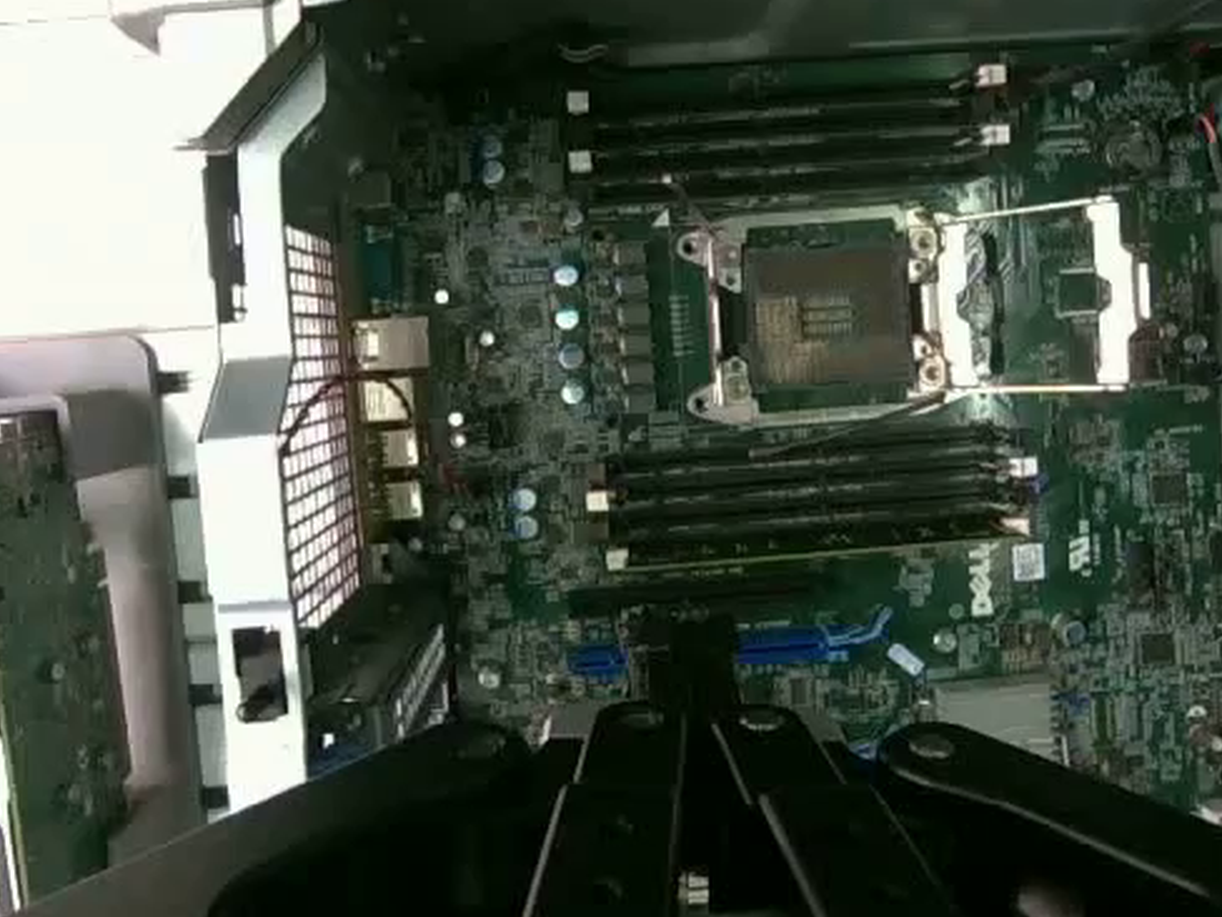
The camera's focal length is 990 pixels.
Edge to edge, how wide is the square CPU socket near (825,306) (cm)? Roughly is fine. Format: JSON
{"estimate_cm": 6}
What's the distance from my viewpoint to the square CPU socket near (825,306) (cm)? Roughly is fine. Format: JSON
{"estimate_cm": 35}
